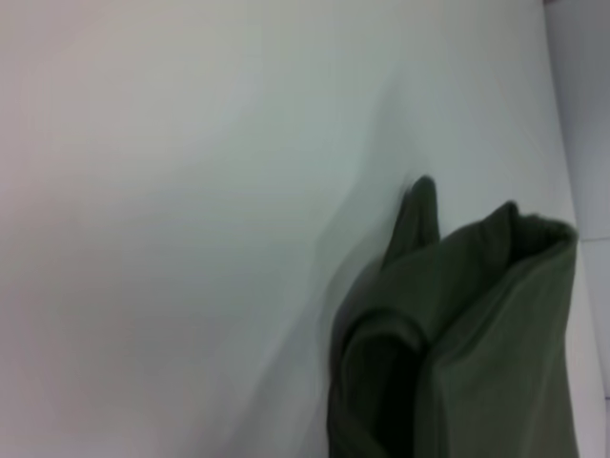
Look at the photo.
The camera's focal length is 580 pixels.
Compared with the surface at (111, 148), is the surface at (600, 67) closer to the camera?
no

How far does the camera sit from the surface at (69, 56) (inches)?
5 inches

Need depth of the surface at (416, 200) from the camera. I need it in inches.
11 inches

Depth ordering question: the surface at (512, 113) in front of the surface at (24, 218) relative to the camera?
no

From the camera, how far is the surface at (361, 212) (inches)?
9 inches

